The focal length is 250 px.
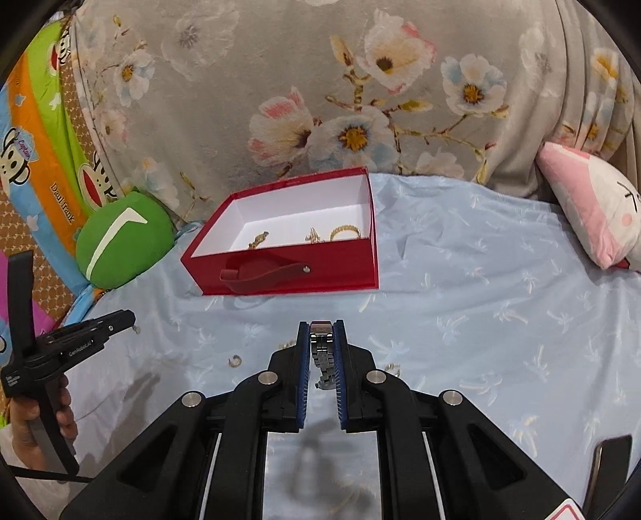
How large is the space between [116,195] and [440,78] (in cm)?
101.6

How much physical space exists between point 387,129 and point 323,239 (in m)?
0.302

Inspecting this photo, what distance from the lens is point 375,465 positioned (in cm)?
16.8

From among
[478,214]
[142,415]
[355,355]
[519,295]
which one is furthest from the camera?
[478,214]

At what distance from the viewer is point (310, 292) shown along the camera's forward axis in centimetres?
37.8

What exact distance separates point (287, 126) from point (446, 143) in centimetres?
37.9

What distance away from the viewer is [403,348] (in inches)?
10.60

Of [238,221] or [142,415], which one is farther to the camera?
[238,221]

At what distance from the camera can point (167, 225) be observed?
2.205 ft

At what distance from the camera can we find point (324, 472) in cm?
17.1

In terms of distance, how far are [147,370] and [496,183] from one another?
832mm

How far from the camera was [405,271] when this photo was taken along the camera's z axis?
1.238 ft

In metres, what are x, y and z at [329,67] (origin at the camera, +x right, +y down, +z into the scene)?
(0.016, -0.420, 0.393)

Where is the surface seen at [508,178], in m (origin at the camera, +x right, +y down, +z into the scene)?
(0.470, -0.228, 0.463)

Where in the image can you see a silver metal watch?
[322,351]

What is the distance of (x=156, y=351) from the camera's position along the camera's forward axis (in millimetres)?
335

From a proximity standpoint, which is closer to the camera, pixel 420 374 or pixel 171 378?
pixel 420 374

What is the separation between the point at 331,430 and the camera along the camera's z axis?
207 mm
